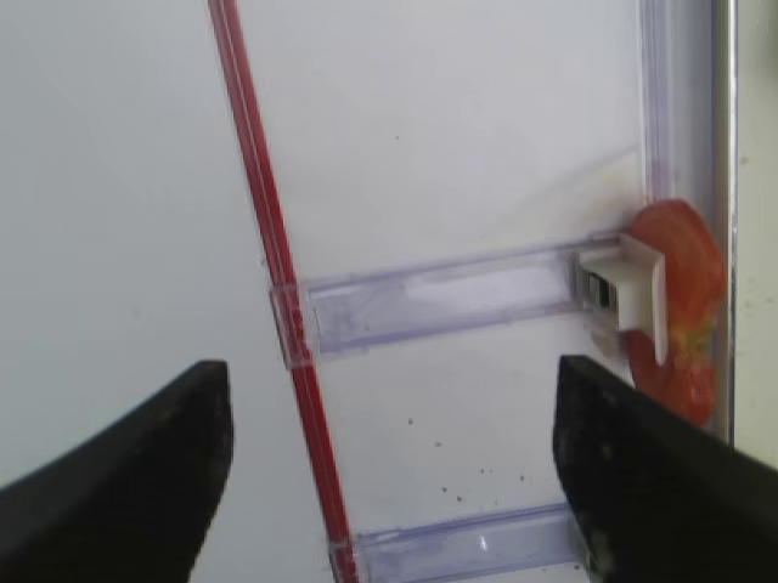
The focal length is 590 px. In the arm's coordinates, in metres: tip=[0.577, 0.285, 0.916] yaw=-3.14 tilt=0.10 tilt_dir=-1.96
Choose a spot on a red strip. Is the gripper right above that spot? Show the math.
Red strip: at (231, 43)
Going straight down, the gripper lands at: (377, 234)
Offset right in the image ~ -0.057 m
Offset up in the image ~ 0.078 m
Image right, in the arm's axes = (cos(yaw), sin(yaw)) = (cos(-3.14), sin(-3.14)) = (-1.000, -0.002)
Image up, in the arm's axes = (-sin(yaw), cos(yaw)) = (0.002, -1.000)
Move = offset right * image right + offset up * image up = -0.057 * (-1.000, -0.002) + 0.078 * (0.002, -1.000) = (0.057, -0.078) m
New position = tip + move = (0.577, 0.285) + (0.057, -0.078) = (0.634, 0.207) m
Distance to move = sqrt(0.057**2 + (-0.078)**2) = 0.097 m
Lined up (within 0.02 m)? 0.097 >= 0.02, so no
